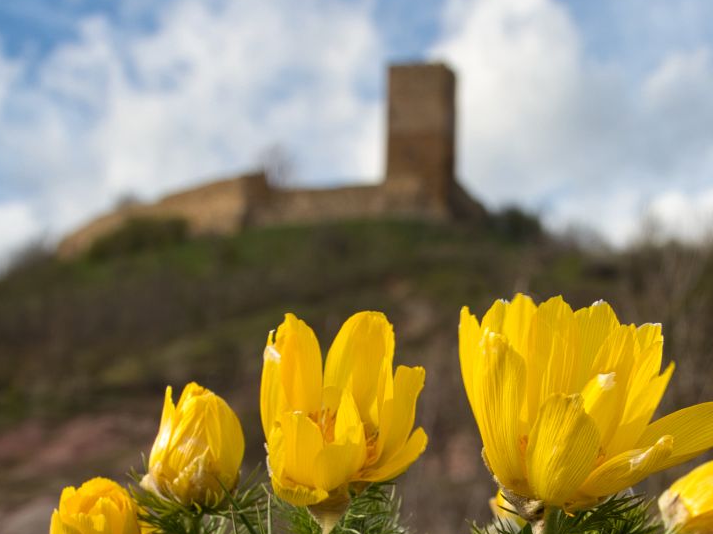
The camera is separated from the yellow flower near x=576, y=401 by 23.0 cm.
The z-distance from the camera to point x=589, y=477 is 23.7 cm.
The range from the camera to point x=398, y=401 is 25.6 cm.
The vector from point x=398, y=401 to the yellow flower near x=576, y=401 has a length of 4.4 cm.
